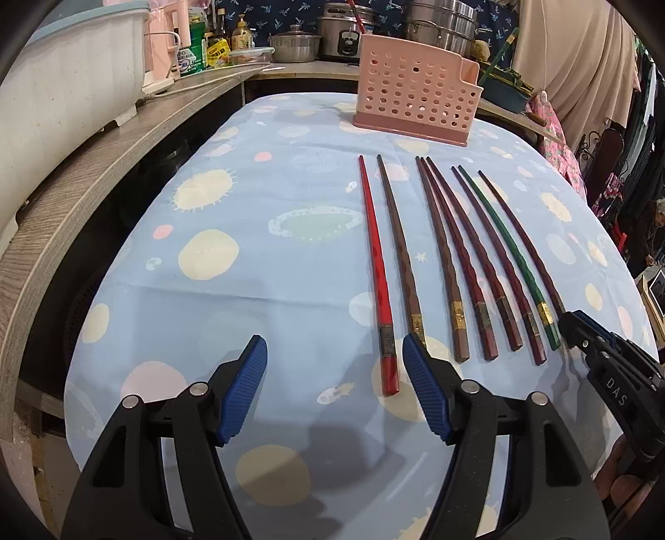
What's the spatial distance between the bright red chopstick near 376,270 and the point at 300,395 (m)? The distance separating the bright red chopstick near 376,270 and the point at 300,395 is roughly 0.09 meters.
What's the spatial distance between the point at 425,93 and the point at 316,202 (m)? The distance separating the point at 425,93 and the point at 316,202 is roughly 0.25 meters.
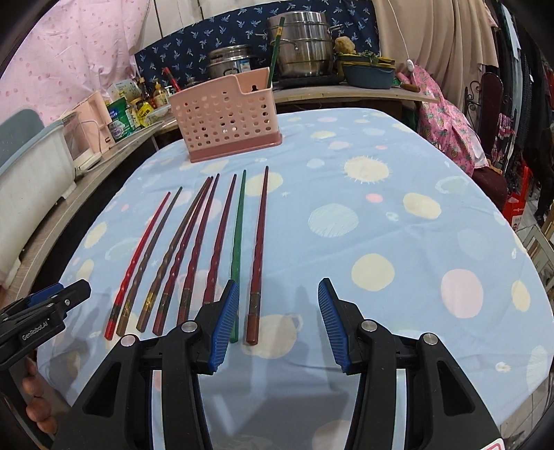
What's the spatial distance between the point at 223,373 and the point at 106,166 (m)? The distance separating the point at 223,373 and the point at 106,166 is roughly 0.52 meters.
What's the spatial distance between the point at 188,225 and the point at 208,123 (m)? The distance separating the point at 188,225 and the point at 208,123 is roughly 0.21 meters.
